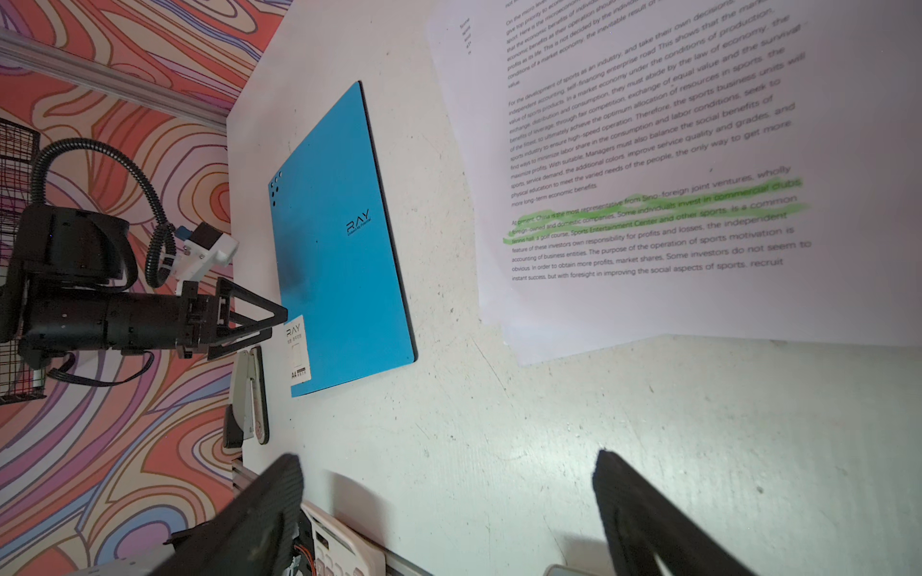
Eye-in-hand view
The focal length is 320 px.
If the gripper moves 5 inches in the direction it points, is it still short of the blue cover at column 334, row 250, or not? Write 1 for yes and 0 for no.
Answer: 1
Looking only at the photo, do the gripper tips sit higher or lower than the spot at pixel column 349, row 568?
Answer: Higher.
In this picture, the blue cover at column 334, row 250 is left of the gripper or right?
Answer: Left.
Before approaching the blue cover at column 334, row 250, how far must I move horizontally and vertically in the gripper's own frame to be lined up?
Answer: 5.2 inches left / 2.2 inches down.
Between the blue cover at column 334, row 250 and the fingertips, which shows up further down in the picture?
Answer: The fingertips.
